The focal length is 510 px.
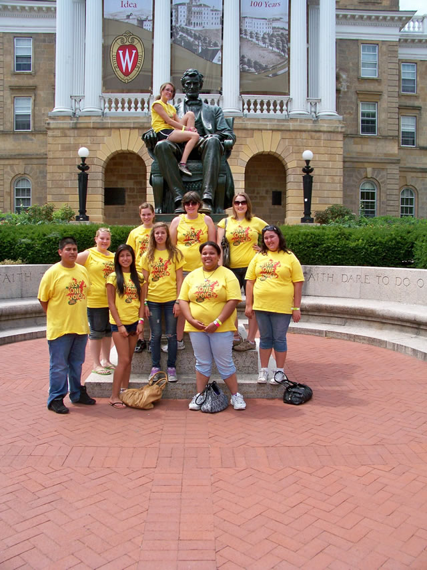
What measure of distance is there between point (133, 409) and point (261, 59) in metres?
25.4

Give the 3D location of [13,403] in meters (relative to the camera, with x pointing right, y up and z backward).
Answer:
(-2.08, -1.23, -5.34)

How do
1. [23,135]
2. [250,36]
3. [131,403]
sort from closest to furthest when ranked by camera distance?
[131,403] < [250,36] < [23,135]

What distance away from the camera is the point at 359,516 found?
3.14m

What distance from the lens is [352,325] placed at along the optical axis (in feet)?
30.8

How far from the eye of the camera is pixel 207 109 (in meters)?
8.03

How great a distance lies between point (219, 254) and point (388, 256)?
7288mm

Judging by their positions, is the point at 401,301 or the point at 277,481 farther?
the point at 401,301

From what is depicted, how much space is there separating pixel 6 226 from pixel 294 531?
37.6 ft

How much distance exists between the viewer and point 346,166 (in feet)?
107

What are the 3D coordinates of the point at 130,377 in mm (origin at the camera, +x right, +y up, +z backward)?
(-919, -1018, -5676)

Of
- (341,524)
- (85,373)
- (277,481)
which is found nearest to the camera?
(341,524)

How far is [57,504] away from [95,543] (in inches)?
21.2

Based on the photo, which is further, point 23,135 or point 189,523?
point 23,135

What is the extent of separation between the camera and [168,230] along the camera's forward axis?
5.38m

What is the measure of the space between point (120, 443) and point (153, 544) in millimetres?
1493

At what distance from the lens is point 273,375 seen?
5.57 m

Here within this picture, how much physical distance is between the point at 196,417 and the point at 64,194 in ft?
75.3

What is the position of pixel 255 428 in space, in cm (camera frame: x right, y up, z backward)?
(38, -129, -462)

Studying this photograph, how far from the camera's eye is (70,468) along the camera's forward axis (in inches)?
150

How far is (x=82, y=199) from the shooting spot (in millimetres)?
21266

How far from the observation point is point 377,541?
9.45ft

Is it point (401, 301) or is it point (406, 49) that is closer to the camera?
point (401, 301)
